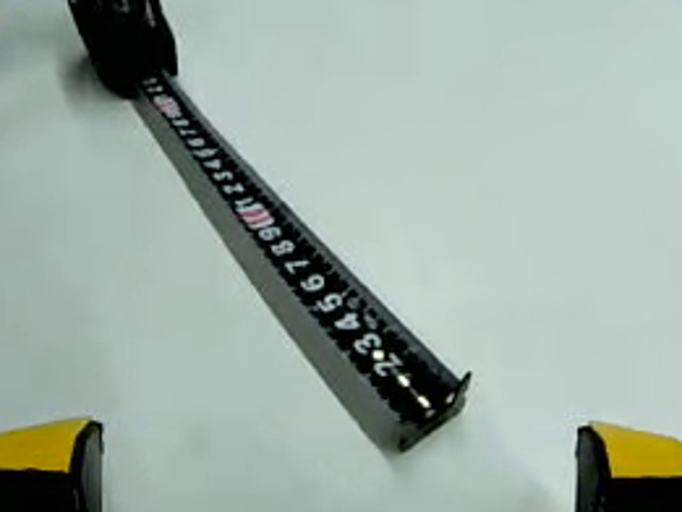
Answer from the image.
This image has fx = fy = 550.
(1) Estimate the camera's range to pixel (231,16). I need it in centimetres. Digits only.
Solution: 33.8
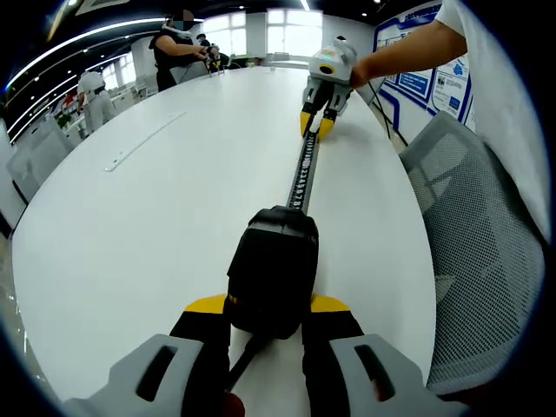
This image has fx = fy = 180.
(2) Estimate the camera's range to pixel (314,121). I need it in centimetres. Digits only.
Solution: 39.1
